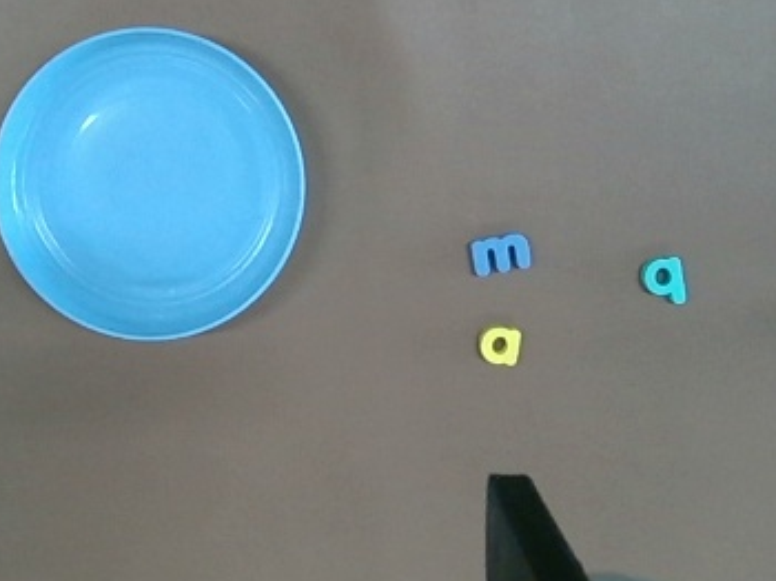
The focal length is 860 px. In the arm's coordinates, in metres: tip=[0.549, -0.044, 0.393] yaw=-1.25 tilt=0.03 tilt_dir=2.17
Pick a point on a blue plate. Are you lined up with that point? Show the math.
Blue plate: pixel (147, 158)
Spot straight below the gripper: (292, 210)
Offset right in the image: about -0.095 m
Offset up in the image: about 0.032 m
Image right, in the arm's axes = (cos(yaw), sin(yaw)) = (cos(-1.25), sin(-1.25)) = (0.315, -0.949)
Image up, in the arm's axes = (-sin(yaw), cos(yaw)) = (0.949, 0.315)
Move = offset right * image right + offset up * image up = -0.095 * (0.315, -0.949) + 0.032 * (0.949, 0.315) = (0.000, 0.100) m
Target = tip + move = (0.549, -0.044) + (0.000, 0.100) = (0.549, 0.056) m
Length of the move = sqrt(0.000^2 + 0.100^2) = 0.100 m
Lined up (within 0.02 m)? 0.100 >= 0.02, so no
